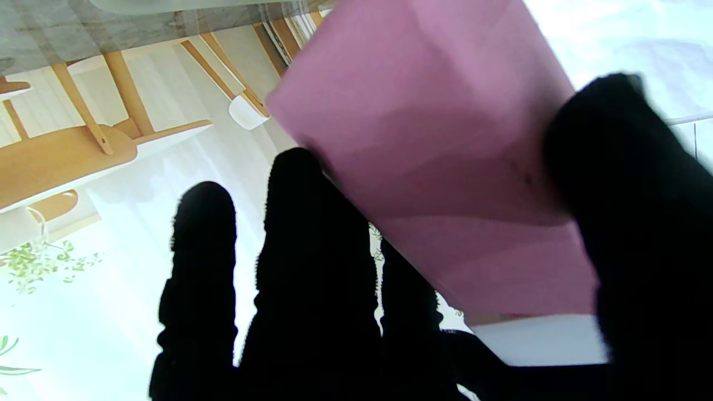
Could you estimate how far point (69, 21) is from the camera? In meters, please. Answer in JSON. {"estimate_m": 0.252}
Tell me how far into the scene point (47, 171) sits, measured from the camera. In meters, please. Answer in JSON. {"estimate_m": 0.311}
How far does the camera sit from point (123, 285)? In meters, please. Answer in JSON. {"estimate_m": 0.333}
Between point (244, 231) and point (47, 171), what's the distance? In meters, please. Answer in JSON. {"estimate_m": 0.211}
How much distance separates the camera from point (31, 113)? In meters, please. Answer in JSON. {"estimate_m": 0.314}
From the camera's point of view, is point (182, 17) or point (242, 287) farther away? Answer in JSON. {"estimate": "point (242, 287)"}
From this vantage point, how far off is point (244, 231)? In meters, please. Answer in JSON. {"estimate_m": 0.407}
Please give distance of point (31, 113) from point (123, 285). In meters, please. Answer in JSON. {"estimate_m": 0.205}
